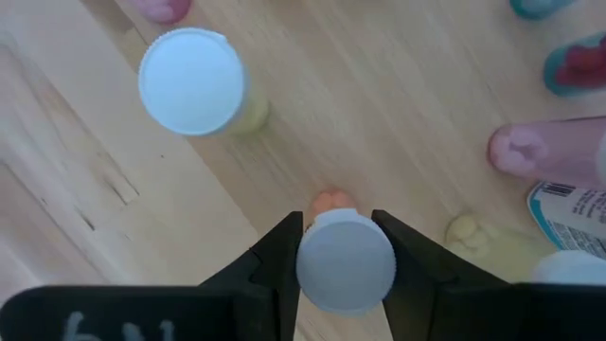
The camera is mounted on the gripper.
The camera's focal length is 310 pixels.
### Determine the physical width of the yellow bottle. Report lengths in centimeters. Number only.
2.7

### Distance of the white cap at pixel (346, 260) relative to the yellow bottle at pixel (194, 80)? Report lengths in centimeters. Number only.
6.0

